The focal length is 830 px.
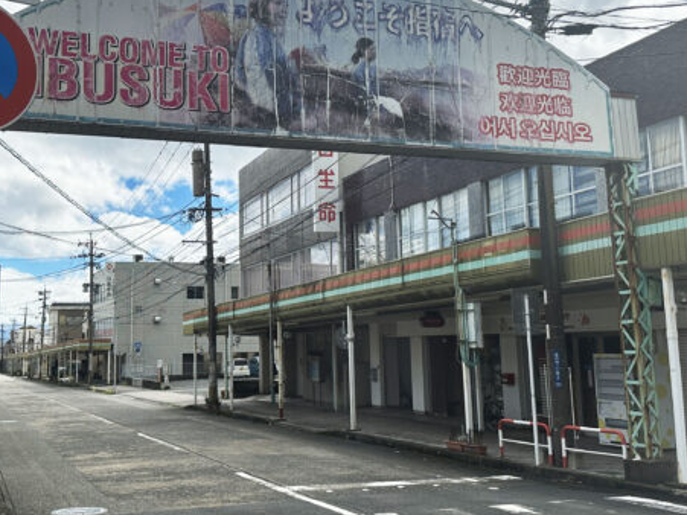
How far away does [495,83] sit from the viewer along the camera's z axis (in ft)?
44.3

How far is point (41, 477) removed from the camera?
15611mm

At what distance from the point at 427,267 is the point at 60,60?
13123 millimetres

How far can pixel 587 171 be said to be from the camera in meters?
23.1

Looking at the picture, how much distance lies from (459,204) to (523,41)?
50.0 ft

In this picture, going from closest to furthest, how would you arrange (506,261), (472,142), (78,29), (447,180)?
(78,29) < (472,142) < (506,261) < (447,180)

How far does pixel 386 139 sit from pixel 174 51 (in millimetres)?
3412

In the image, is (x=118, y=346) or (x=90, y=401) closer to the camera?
(x=90, y=401)

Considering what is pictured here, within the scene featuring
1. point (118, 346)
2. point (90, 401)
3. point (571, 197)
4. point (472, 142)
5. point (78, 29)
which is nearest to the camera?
point (78, 29)

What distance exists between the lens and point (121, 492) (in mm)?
13812

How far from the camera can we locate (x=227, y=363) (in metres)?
34.5

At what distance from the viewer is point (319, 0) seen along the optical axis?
12.2 meters

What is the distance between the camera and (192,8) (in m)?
11.3

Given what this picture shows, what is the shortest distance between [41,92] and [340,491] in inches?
314

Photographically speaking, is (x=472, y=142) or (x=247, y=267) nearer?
(x=472, y=142)

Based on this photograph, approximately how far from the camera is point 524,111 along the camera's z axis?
1378 centimetres

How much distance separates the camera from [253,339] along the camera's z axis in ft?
249

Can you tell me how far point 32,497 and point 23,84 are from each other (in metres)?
11.6

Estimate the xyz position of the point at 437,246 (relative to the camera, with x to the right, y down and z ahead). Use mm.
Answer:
(3287, -426, 29788)

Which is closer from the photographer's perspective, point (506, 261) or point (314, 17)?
point (314, 17)

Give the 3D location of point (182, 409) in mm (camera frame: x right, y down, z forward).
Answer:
(-7244, 6767, 37034)

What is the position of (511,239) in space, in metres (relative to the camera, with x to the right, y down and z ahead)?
(3.68, -0.41, 18.86)

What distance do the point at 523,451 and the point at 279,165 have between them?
1000 inches
